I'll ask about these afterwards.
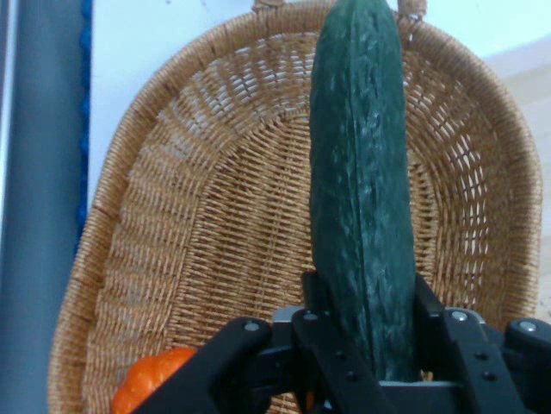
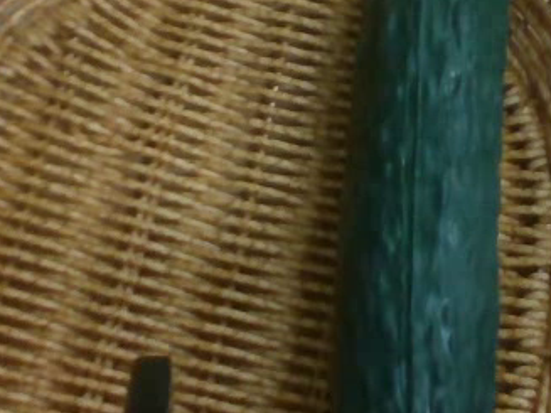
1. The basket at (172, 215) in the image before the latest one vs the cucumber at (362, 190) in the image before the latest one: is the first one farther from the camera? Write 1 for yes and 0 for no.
1
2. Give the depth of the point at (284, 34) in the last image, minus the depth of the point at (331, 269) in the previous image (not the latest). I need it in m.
0.151 m.
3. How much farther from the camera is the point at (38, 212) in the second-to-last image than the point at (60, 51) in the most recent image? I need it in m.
0.282 m.
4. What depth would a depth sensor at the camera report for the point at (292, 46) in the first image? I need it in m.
Roughly 0.372 m.
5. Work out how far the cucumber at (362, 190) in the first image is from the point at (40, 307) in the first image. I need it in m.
Roughly 0.517 m.
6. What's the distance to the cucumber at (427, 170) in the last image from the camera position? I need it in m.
Roughly 0.248 m.
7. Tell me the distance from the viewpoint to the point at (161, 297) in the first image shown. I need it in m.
Roughly 0.363 m.
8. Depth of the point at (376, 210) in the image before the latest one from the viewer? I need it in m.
Roughly 0.151 m.
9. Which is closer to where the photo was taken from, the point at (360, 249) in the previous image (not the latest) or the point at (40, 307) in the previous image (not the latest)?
The point at (360, 249) in the previous image (not the latest).
